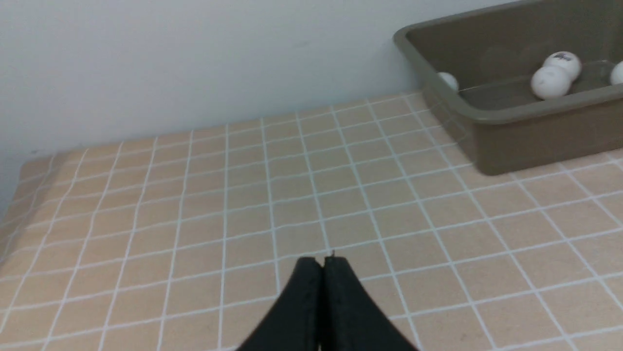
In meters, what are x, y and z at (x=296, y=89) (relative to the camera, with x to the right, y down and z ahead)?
(-0.022, -0.121, 0.581)

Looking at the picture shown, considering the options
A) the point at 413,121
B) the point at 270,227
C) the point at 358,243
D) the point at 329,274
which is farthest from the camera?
the point at 413,121

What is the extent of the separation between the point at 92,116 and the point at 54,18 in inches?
5.01

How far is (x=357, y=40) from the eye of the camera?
0.548 m

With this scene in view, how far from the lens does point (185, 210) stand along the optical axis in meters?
0.460

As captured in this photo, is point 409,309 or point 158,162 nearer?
point 409,309

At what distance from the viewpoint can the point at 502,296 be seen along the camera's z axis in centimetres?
32.9

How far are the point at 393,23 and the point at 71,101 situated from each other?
415 millimetres

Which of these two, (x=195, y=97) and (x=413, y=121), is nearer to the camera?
(x=413, y=121)

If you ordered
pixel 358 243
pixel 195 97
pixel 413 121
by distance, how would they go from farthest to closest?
pixel 195 97
pixel 413 121
pixel 358 243

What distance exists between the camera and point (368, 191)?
17.41 inches

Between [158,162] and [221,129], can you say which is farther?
[221,129]

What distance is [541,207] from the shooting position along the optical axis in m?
0.392

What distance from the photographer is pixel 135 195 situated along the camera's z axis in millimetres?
493

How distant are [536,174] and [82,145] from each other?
559 millimetres

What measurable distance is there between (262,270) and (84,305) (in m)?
0.155

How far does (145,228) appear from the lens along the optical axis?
0.447 m

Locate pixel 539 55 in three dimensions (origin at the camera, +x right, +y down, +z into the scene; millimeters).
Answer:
(282, -157, 553)

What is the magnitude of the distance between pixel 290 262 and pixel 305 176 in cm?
12.1

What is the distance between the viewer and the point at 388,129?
524mm

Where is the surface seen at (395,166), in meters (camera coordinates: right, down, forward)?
(0.087, -0.015, 0.466)

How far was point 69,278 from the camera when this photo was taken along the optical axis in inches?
15.97

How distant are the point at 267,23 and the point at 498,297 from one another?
15.24 inches
